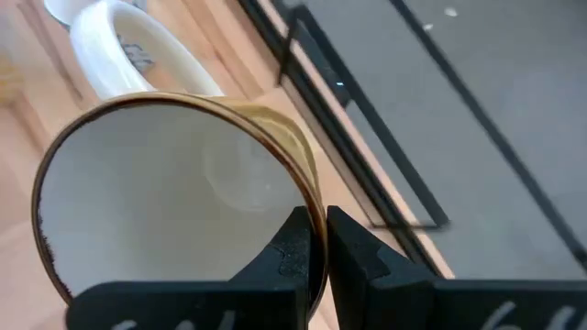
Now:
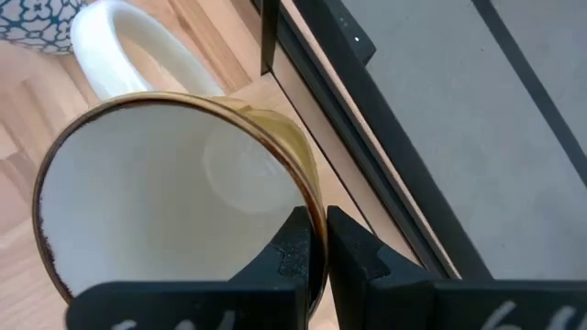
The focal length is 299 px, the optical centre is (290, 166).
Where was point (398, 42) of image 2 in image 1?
[375, 93]
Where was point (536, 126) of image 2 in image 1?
[498, 168]
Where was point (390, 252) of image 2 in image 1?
on the gripper
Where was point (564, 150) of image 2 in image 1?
[524, 190]
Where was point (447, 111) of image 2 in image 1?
[420, 153]
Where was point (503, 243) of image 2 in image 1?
[480, 275]
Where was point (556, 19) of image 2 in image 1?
[503, 81]
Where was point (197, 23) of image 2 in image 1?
[228, 57]
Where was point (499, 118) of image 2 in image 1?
[465, 160]
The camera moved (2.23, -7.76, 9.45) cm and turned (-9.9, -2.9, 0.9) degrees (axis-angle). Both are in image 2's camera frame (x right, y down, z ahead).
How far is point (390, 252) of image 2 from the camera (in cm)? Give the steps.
Same point in image 1: it moves with the camera, so can't triangulate
Depth by eye ≈ 7.0 cm
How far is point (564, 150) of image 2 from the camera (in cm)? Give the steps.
Same point in image 1: (524, 190)
Lens distortion: small
With the camera's turn undone = (524, 190) rotated by (9.9, 2.9, -0.9) degrees = (550, 134)
Shift in y = 134 - 150 = -16 px
Pixels from centre = 134 - 166 = -32 px
Depth = (focal length × move down - pixels from centre × move ahead) / shift = (299 × (-7.76) - (-32) × 9.45) / (-16) = (-2320.24 - (-302.4)) / (-16) = -2017.84 / (-16) = 126.1 cm
